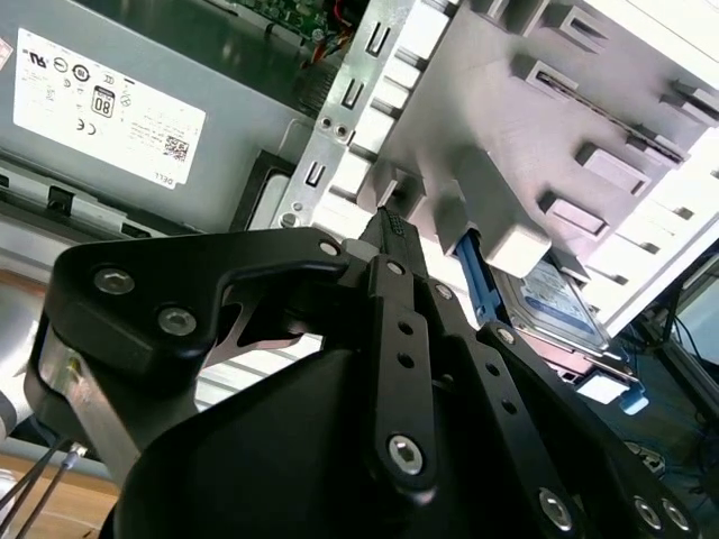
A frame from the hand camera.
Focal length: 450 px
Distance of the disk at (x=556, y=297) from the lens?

The camera is 32.0 cm from the disk at (x=556, y=297).

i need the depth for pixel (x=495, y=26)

Depth: 30.4 cm.

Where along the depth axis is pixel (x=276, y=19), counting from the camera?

About 29.6 cm.

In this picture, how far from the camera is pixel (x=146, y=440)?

Looks like 6.8 cm.

